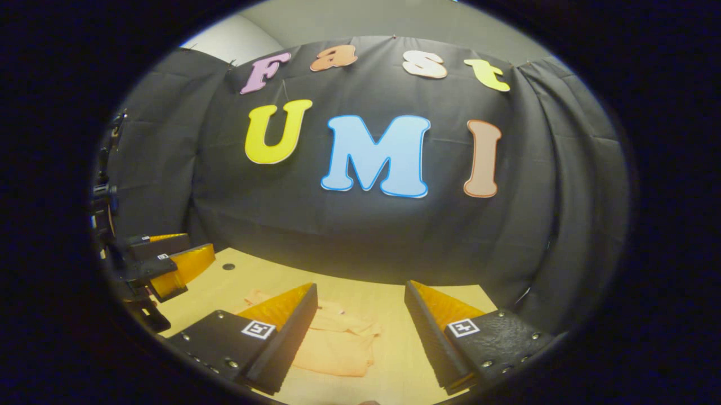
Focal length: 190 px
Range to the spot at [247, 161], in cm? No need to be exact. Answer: It's 61 centimetres away.
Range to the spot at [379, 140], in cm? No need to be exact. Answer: It's 55 centimetres away.
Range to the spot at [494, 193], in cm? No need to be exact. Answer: It's 50 centimetres away.
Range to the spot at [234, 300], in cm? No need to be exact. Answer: It's 36 centimetres away.
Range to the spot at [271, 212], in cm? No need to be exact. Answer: It's 63 centimetres away.
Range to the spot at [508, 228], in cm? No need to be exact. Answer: It's 51 centimetres away.
